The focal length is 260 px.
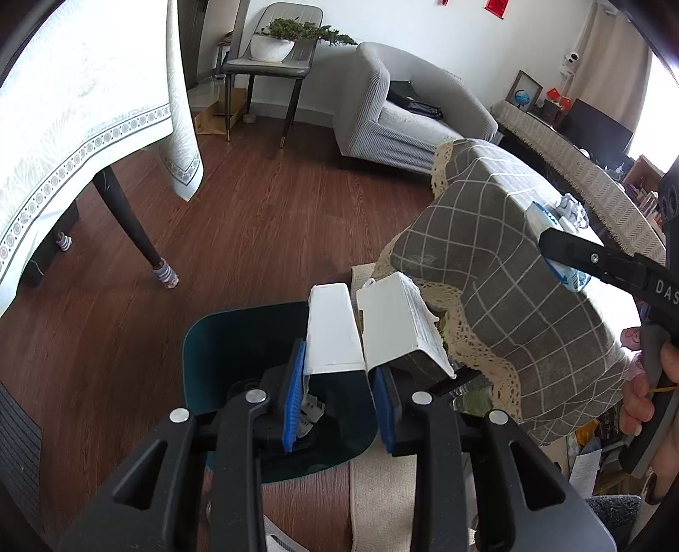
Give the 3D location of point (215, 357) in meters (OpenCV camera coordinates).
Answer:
(-0.196, 0.123, 0.376)

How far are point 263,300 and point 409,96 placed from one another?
1.20 meters

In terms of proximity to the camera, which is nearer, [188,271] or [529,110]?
[188,271]

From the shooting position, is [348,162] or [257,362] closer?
[257,362]

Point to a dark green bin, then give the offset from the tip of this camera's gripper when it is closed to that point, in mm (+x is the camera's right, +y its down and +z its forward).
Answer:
[238,353], offset (-171, 89, 286)

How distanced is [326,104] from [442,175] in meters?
1.39

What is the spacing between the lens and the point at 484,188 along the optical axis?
242mm

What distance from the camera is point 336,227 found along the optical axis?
0.91 metres

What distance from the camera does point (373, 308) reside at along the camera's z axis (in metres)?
0.13

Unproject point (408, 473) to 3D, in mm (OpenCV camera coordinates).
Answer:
(169, 452, 476)

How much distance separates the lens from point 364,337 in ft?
0.38

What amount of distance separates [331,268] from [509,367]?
606 millimetres

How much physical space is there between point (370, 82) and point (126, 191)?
1.06 m

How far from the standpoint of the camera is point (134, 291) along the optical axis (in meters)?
0.56

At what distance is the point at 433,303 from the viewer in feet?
1.16

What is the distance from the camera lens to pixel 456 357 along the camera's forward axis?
0.25 metres

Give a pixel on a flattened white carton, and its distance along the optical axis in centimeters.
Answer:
(374, 327), 11.8 centimeters

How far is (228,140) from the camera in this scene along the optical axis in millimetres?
1134
